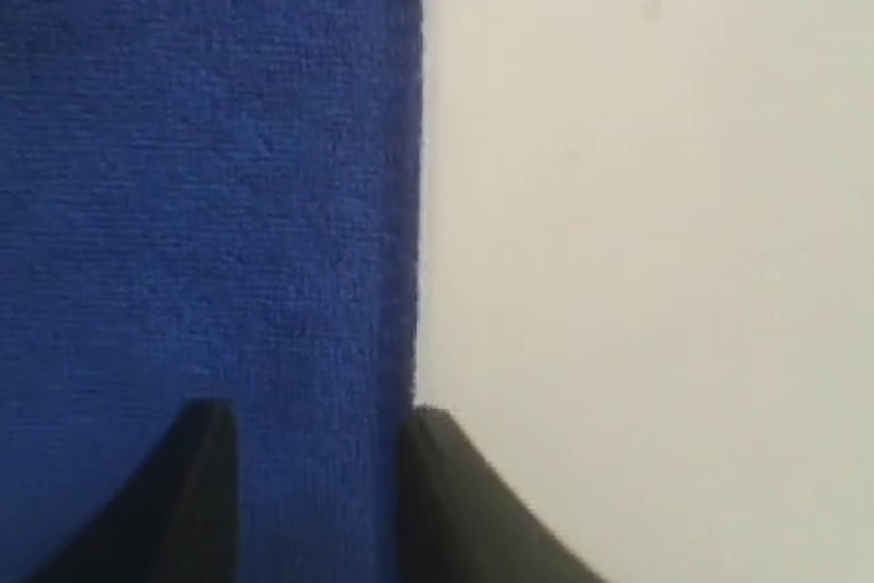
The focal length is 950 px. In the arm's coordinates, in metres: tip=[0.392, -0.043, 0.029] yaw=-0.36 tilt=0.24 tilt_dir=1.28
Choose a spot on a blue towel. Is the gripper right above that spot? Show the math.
Blue towel: at (49, 92)
Spot straight below the gripper: (311, 435)
Gap right in the picture ≈ -0.038 m
Gap up in the picture ≈ 0.048 m
Picture right, in the arm's axes = (cos(yaw), sin(yaw)) = (cos(-0.36), sin(-0.36)) = (0.936, -0.352)
Picture up, in the arm's axes = (-sin(yaw), cos(yaw)) = (0.352, 0.936)
Move = gap right × picture right + gap up × picture up = -0.038 × (0.936, -0.352) + 0.048 × (0.352, 0.936) = (-0.019, 0.058) m
New position = tip + move = (0.392, -0.043) + (-0.019, 0.058) = (0.373, 0.015) m
Length of the move = √((-0.019)² + 0.058²) = 0.061 m
Lined up (within 0.02 m)? 0.061 ≥ 0.02, so no
